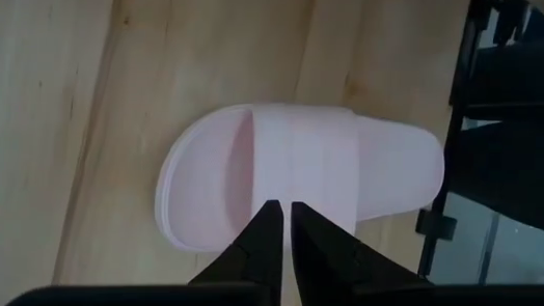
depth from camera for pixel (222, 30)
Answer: 229 mm
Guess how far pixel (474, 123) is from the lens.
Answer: 368 mm
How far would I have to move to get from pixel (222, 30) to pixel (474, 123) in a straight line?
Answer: 291 mm
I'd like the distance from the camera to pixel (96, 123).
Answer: 194 mm
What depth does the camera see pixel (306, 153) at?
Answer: 206 mm
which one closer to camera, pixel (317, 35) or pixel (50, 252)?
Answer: pixel (50, 252)
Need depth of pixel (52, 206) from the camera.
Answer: 186 mm
